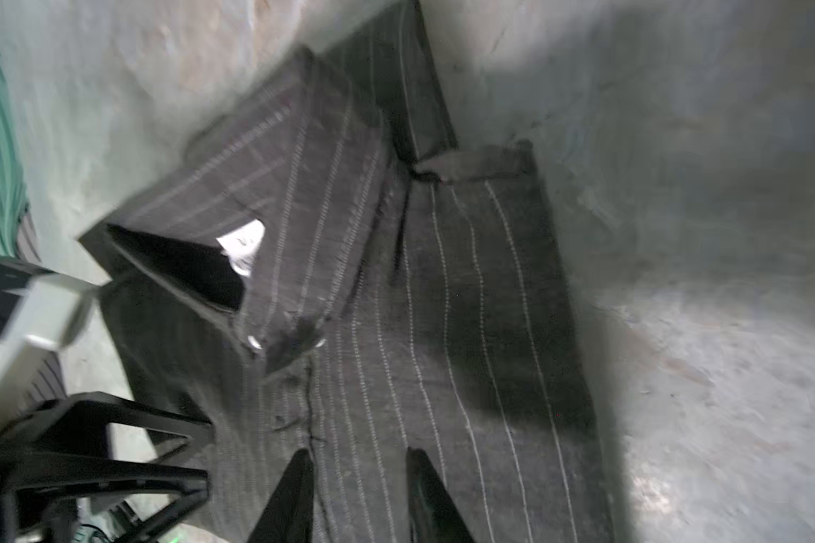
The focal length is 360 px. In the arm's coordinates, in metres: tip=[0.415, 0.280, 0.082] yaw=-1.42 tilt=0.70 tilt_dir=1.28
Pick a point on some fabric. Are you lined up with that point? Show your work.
Fabric: pixel (394, 335)
Going straight down, the gripper lands at: (434, 383)
Gap right in the picture ≈ -0.016 m
Gap up in the picture ≈ 0.016 m
Picture right, in the arm's axes = (cos(yaw), sin(yaw)) = (cos(-1.42), sin(-1.42)) = (0.150, -0.989)
Picture up, in the arm's axes = (-sin(yaw), cos(yaw)) = (0.989, 0.150)
Move = gap right × picture right + gap up × picture up = -0.016 × (0.150, -0.989) + 0.016 × (0.989, 0.150) = (0.013, 0.018) m
Goal = tip + move = (0.415, 0.280) + (0.013, 0.018) = (0.428, 0.298) m
Length of the move = √(0.013² + 0.018²) = 0.022 m
Lined up (within 0.02 m)? 0.022 ≥ 0.02, so no
